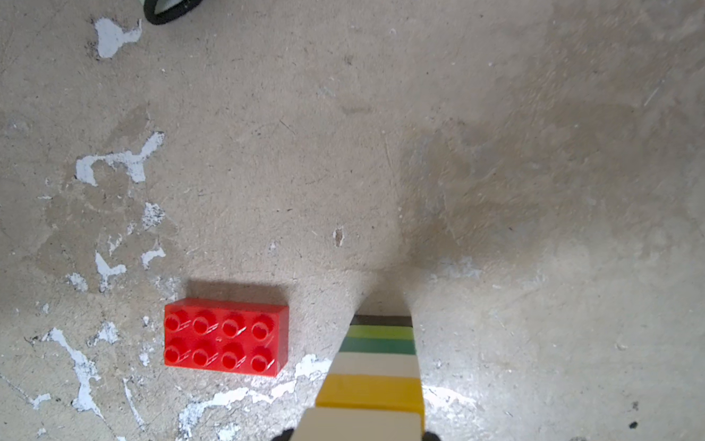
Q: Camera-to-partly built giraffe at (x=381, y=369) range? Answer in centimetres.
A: About 13.3 cm from the camera.
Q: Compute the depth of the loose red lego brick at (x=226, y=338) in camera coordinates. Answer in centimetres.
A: About 18.6 cm.
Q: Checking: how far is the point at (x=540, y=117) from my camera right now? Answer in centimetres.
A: About 18.6 cm from the camera.
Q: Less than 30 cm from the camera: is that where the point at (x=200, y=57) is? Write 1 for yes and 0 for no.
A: 1
